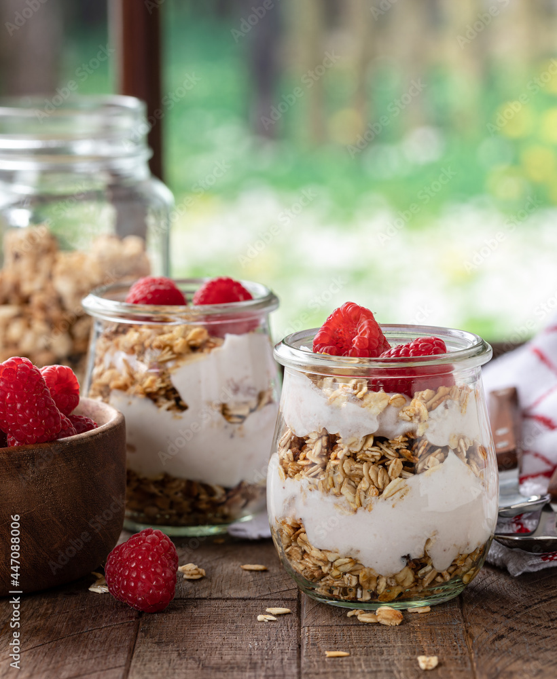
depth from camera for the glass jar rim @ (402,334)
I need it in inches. 16.5 in
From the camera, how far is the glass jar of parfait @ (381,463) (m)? 0.381 m
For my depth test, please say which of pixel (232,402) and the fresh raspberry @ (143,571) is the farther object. Pixel (232,402)
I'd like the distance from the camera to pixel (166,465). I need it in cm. 45.3 cm
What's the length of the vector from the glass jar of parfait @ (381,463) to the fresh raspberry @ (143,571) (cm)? 7.9 cm
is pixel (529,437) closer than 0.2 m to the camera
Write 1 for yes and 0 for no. 0
